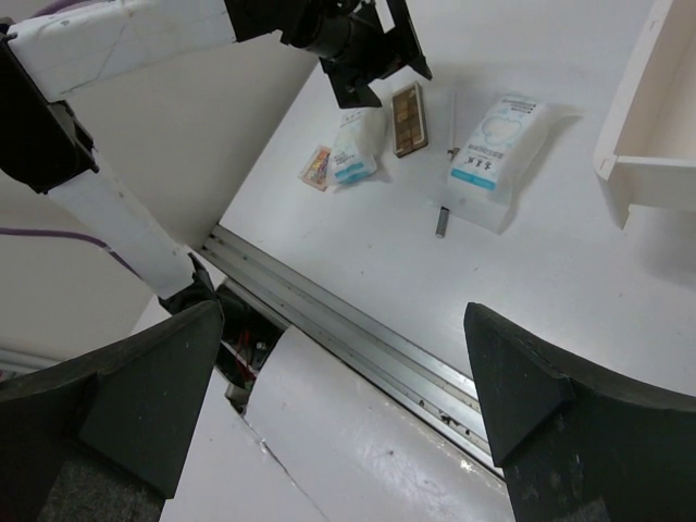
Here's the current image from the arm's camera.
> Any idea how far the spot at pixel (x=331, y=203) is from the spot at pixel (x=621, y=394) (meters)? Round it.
0.62 meters
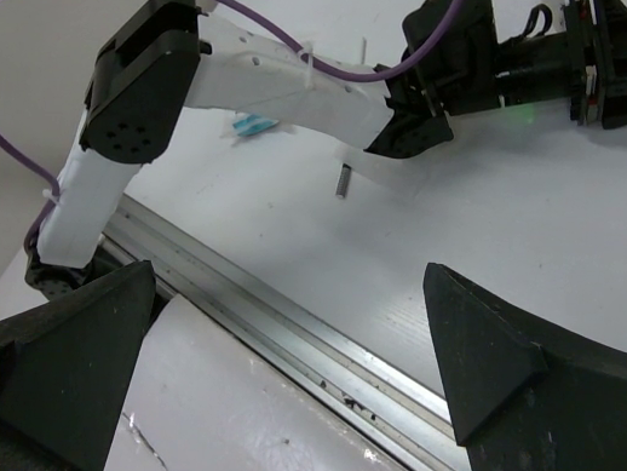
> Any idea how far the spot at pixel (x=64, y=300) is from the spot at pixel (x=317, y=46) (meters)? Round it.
0.63 meters
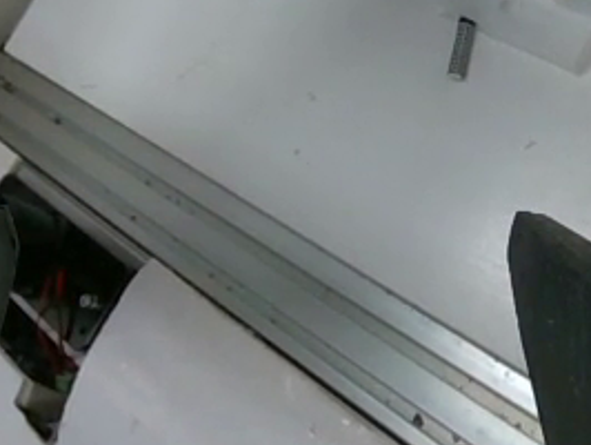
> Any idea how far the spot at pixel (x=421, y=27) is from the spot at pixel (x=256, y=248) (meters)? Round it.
0.18 meters
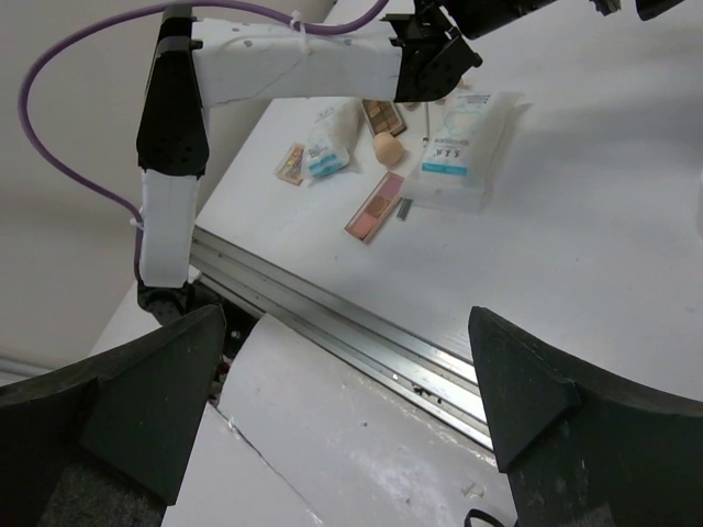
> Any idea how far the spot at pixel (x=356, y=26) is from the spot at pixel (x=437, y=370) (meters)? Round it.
0.34 meters
